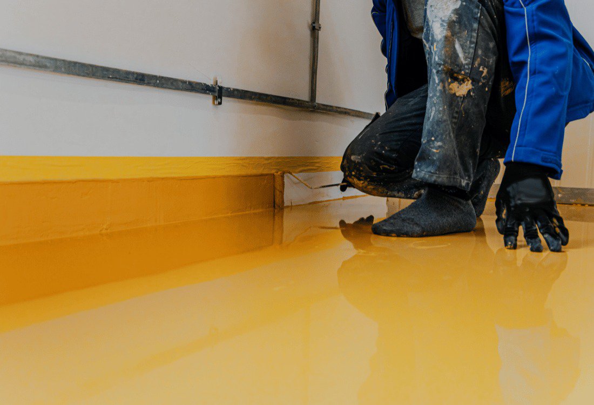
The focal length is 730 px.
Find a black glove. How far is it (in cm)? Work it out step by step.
Location: (528, 209)
Edges: (512, 162), (551, 250)
Apparent size = sqrt((551 - 512)**2 + (250 - 162)**2) = 96 px
Physical size ~ 19.9 cm
Depth = focal length * physical size / apparent size = 730 * 19.9 / 96 = 151.3 cm
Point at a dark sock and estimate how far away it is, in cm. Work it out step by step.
Location: (430, 216)
Edges: (372, 228), (473, 209)
Apparent size = sqrt((473 - 372)**2 + (228 - 209)**2) = 103 px
Physical size ~ 24.6 cm
Depth = focal length * physical size / apparent size = 730 * 24.6 / 103 = 174.3 cm
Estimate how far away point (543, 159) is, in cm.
147.8
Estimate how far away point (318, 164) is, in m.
2.41
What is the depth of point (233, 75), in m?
1.98
